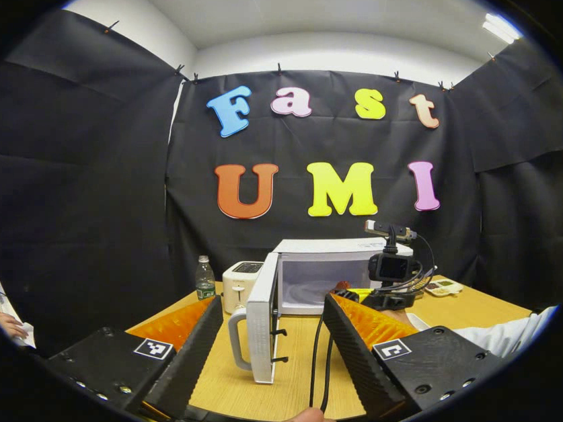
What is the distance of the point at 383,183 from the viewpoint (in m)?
0.96

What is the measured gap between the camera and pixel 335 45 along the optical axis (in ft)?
3.38

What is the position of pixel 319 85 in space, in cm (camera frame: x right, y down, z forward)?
(21.8, -79.7, 99.6)

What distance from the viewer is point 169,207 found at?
0.91m

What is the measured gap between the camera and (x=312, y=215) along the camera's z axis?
0.98m

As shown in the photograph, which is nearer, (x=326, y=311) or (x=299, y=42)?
(x=326, y=311)

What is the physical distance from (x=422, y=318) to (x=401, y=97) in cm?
128.2

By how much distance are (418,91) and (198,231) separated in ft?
5.21

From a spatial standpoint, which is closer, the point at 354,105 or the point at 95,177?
the point at 95,177

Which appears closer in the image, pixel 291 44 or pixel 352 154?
pixel 352 154

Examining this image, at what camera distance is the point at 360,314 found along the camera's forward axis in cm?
11.2

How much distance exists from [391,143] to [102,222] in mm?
1396

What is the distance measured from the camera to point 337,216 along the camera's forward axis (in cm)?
97.1

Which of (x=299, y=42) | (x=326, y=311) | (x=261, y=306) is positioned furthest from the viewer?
(x=299, y=42)

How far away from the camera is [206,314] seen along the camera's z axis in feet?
0.38

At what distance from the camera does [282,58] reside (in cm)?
109.7

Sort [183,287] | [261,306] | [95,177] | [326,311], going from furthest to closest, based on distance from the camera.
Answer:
[183,287] → [95,177] → [261,306] → [326,311]

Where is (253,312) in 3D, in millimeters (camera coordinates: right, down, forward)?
(-35, 148, 245)

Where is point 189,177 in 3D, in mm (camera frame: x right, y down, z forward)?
(-438, -178, 945)

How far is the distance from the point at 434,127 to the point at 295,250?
3.800 ft

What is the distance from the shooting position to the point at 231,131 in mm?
1005

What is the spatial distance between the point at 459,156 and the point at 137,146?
1688 mm

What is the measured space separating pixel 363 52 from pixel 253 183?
4.260ft
